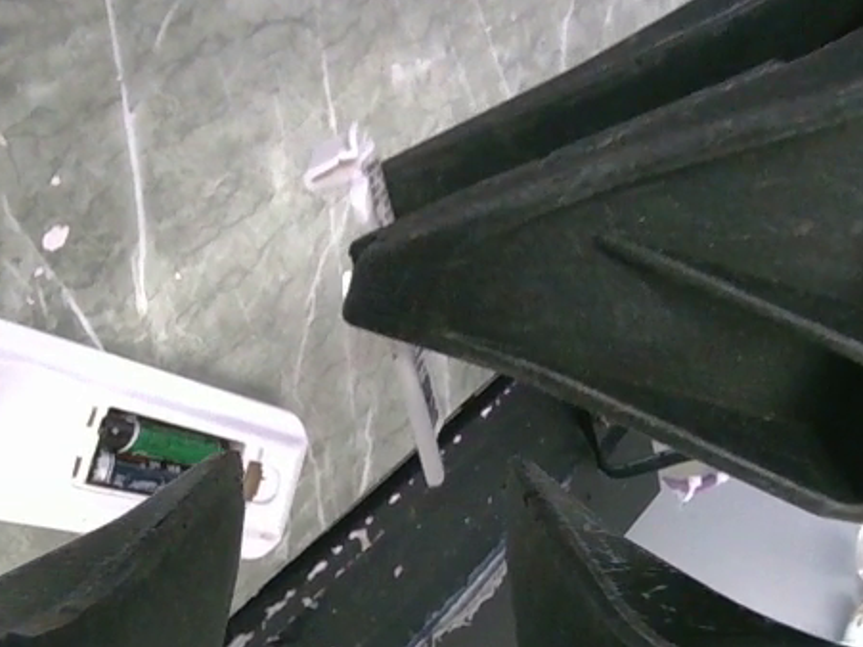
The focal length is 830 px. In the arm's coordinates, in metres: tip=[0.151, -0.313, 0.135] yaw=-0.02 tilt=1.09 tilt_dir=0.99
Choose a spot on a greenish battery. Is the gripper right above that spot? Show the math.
Greenish battery: at (165, 443)
Going straight down, the gripper lands at: (111, 429)
Gap right in the image ≈ 0.017 m
Gap up in the image ≈ -0.005 m
Image right, in the arm's axes = (cos(yaw), sin(yaw)) = (cos(-0.02), sin(-0.02)) = (1.000, -0.020)
Image up, in the arm's axes = (-sin(yaw), cos(yaw)) = (0.020, 1.000)
Move = gap right × image right + gap up × image up = 0.017 × (1.000, -0.020) + (-0.005) × (0.020, 1.000) = (0.017, -0.005) m
Target = tip + move = (0.151, -0.313) + (0.017, -0.005) = (0.168, -0.318) m
Length of the move = √(0.017² + (-0.005)²) = 0.018 m
Lined up (within 0.02 m)? 0.018 < 0.02, so yes
